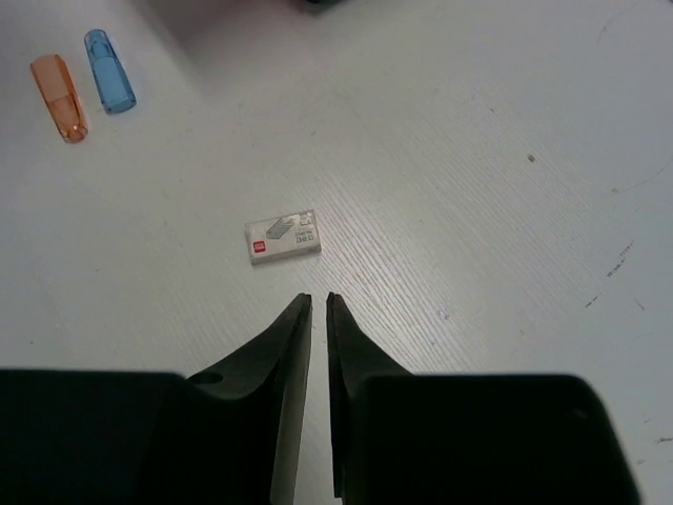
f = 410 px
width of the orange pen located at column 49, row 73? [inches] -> Approx. 1.0 in.
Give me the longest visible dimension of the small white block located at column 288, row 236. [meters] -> Approx. 0.053 m.
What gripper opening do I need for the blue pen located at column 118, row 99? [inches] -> Approx. 1.0 in.
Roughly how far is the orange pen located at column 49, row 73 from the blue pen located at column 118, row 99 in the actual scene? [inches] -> Approx. 2.7 in.
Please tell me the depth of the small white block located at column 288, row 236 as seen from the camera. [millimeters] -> Approx. 314 mm.
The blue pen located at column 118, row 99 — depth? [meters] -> Approx. 0.347 m.
